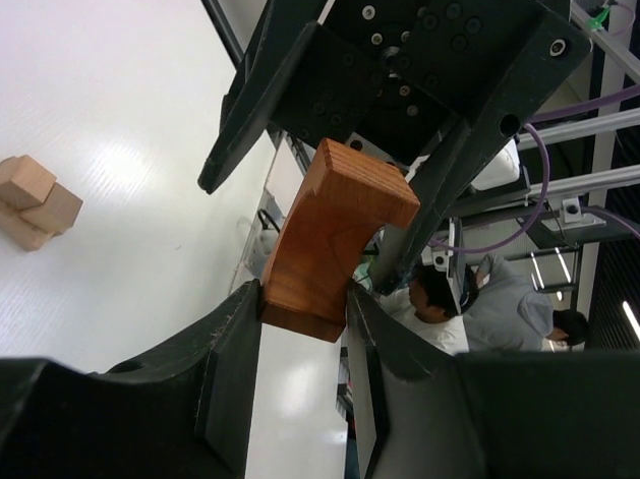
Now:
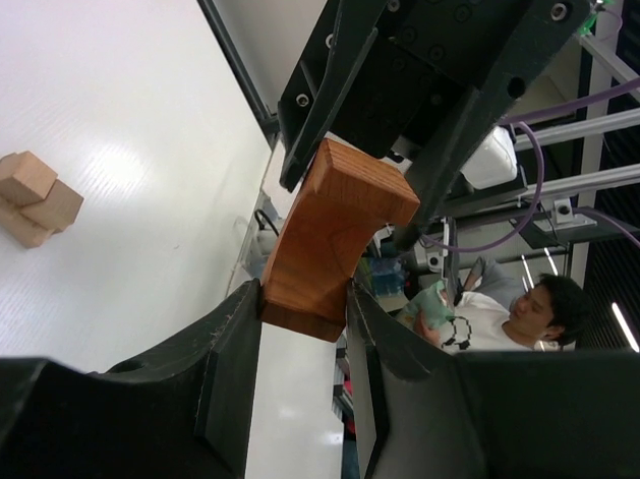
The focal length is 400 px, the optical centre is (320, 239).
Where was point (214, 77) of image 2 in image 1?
[217, 77]
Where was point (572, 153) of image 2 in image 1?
[583, 150]
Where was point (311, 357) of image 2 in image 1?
[315, 356]
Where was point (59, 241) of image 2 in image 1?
[59, 243]
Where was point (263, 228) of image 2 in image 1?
[266, 227]
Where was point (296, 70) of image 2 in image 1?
moved
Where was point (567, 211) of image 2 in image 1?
[575, 210]
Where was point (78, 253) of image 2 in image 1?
[79, 255]
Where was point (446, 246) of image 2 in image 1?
[451, 247]
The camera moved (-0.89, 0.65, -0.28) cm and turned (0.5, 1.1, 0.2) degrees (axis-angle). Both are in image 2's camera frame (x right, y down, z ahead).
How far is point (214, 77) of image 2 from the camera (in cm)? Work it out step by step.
Same point in image 1: (217, 77)
Lens distortion: small
Without the rotation = (217, 77) rotated by (-0.5, -1.1, -0.2) degrees = (209, 81)
Parallax in x = 209 - 214 = -5 px, too small to triangulate
Depth ~ 72.2 cm
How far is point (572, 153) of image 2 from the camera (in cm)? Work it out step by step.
Same point in image 1: (583, 150)
Lens distortion: small
Without the rotation = (583, 150) rotated by (-0.5, -1.1, -0.2) degrees = (571, 154)
Parallax in x = 571 - 572 = -1 px, too small to triangulate
Depth ~ 434.9 cm
